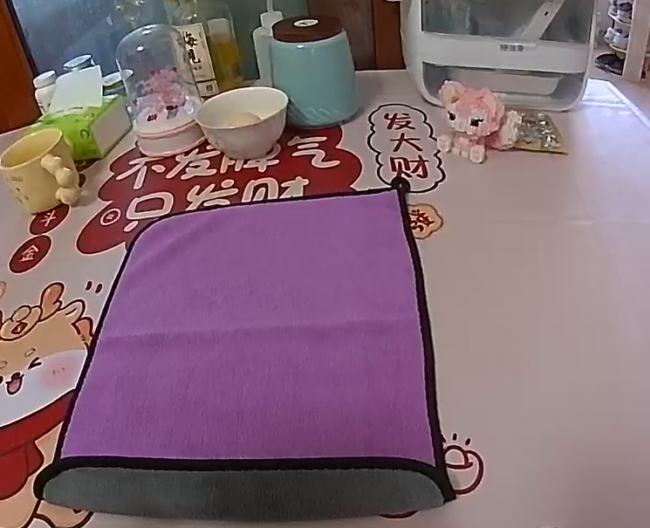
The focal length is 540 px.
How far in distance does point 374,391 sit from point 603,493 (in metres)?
0.184

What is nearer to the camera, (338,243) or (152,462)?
(152,462)

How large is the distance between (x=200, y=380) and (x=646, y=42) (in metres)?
3.207

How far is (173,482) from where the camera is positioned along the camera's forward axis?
0.320m

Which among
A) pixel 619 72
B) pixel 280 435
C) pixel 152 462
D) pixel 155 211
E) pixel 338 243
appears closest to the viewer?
pixel 152 462

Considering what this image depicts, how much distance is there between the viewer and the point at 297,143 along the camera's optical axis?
666mm

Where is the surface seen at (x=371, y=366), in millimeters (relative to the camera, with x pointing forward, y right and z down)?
(399, 35, 77)

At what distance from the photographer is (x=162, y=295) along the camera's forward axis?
18.74 inches

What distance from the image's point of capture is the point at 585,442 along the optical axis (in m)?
0.338

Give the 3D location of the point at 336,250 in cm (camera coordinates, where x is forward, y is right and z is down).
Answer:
(49.9, 1.1, -1.2)

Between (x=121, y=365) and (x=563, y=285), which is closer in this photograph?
(x=121, y=365)

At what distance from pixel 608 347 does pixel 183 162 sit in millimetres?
529

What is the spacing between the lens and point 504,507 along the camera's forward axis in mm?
309

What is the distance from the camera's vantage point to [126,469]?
322 millimetres

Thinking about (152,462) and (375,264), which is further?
(375,264)

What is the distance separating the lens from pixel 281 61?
0.639 m

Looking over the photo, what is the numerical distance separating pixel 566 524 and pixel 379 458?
5.38 inches

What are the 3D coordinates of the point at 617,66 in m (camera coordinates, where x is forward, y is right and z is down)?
(2.713, 1.717, -1.269)

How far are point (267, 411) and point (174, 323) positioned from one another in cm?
12.8

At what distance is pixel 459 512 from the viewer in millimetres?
310

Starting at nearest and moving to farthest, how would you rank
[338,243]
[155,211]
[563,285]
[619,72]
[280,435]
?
[280,435] → [563,285] → [338,243] → [155,211] → [619,72]

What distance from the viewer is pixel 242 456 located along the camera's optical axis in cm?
35.0

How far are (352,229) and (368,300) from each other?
9.6cm
